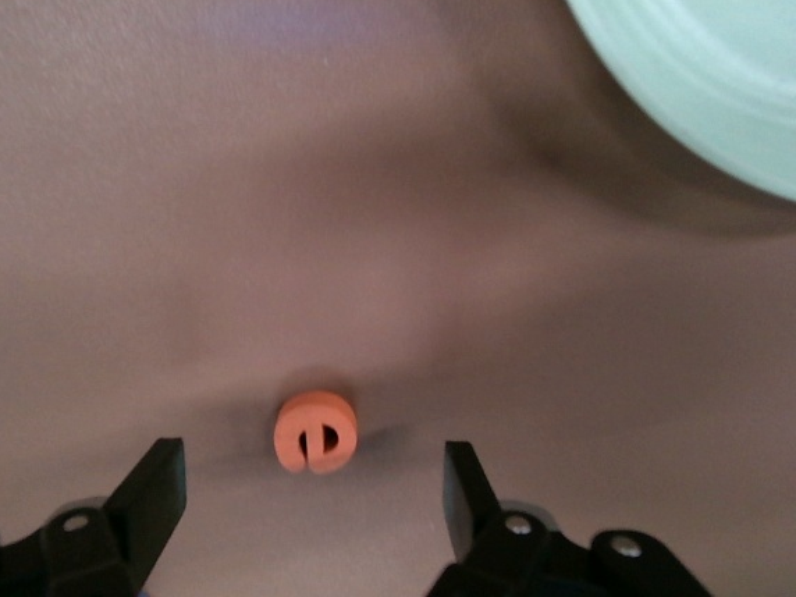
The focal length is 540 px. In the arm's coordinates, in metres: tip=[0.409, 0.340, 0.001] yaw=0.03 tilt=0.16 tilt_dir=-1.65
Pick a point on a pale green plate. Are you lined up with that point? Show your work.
Pale green plate: at (686, 13)
Where the gripper would land: (319, 452)
Gap right in the image ≈ 0.092 m
Gap up in the image ≈ 0.124 m
Image right, in the arm's axes = (cos(yaw), sin(yaw)) = (cos(0.03), sin(0.03)) = (1.000, 0.030)
Image up, in the arm's axes = (-sin(yaw), cos(yaw)) = (-0.030, 1.000)
Move = gap right × image right + gap up × image up = 0.092 × (1.000, 0.030) + 0.124 × (-0.030, 1.000) = (0.088, 0.127) m
New position = tip + move = (0.409, 0.340) + (0.088, 0.127) = (0.497, 0.467) m
Length of the move = √(0.088² + 0.127²) = 0.155 m
Lined up (within 0.02 m)? 0.155 ≥ 0.02, so no
